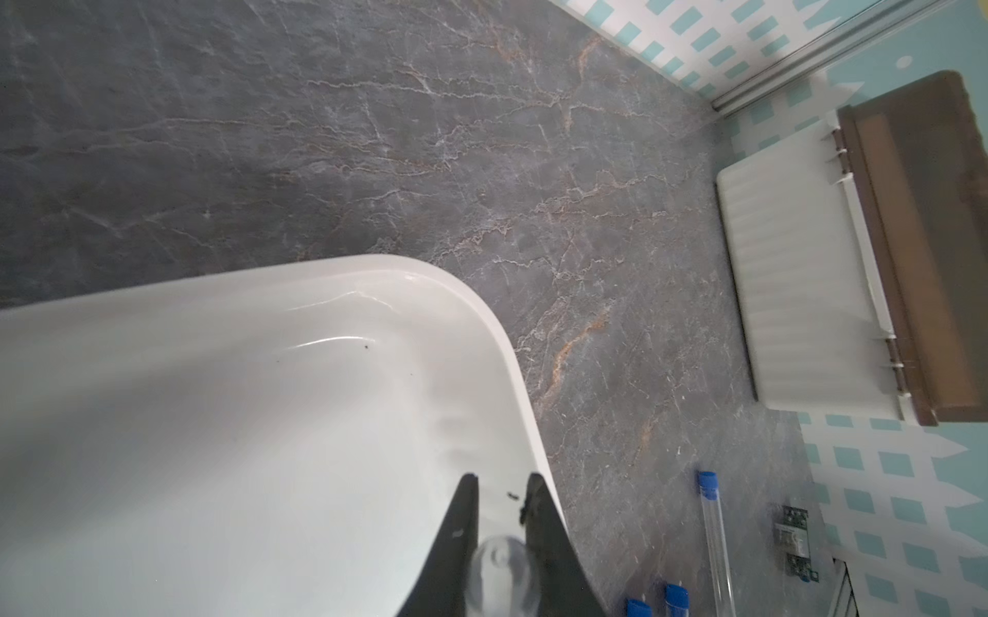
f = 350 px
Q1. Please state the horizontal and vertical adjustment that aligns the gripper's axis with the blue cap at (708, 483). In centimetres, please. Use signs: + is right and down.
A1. (19.3, 19.6)

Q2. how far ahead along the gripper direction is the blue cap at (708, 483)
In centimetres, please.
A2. 14.9

